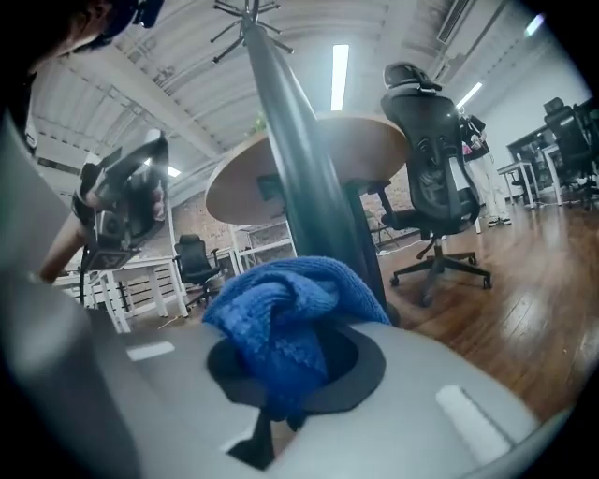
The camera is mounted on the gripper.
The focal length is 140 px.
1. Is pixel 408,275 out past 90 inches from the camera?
no
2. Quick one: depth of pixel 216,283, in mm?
~2144 millimetres
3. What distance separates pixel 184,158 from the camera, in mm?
~2307 millimetres
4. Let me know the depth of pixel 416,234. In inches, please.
~104.9 inches
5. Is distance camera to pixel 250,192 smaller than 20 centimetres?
no
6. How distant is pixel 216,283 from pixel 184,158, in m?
~2.725 metres
